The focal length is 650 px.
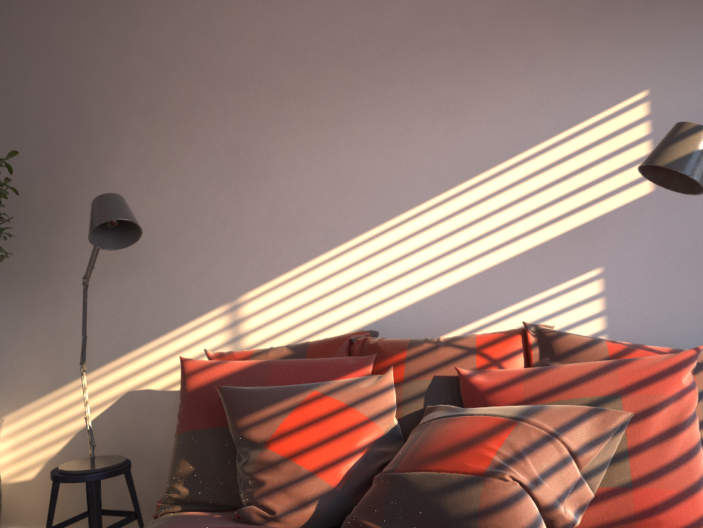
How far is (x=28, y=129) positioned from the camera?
3405mm

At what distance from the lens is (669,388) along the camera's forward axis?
1.81 meters

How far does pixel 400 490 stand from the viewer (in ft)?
5.41

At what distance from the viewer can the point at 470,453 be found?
5.29ft

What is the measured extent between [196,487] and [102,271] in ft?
4.94

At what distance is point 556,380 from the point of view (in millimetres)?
1963

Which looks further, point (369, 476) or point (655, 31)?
point (655, 31)

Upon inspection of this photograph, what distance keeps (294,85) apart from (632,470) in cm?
206

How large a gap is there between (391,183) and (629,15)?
1.08 metres

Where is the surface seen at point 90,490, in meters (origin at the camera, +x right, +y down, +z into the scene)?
(-1.10, 0.95, 2.71)

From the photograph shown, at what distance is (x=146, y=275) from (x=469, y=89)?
1711mm

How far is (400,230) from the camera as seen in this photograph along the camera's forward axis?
273 cm

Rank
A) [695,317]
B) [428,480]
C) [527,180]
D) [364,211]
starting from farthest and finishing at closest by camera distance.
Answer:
[364,211], [527,180], [695,317], [428,480]

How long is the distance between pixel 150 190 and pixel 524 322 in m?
1.86

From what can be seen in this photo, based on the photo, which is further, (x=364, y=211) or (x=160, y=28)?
(x=160, y=28)

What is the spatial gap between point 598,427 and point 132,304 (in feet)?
7.40

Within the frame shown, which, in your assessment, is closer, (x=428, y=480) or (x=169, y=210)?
(x=428, y=480)

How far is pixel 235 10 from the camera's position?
303cm

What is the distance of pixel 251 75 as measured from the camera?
2988 millimetres

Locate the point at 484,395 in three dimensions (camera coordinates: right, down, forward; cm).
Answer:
(42, 42, 205)

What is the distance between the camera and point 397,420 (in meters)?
2.16

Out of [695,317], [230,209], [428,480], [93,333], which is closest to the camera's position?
[428,480]

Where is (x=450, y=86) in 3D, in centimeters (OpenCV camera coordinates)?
(40, -72, 268)
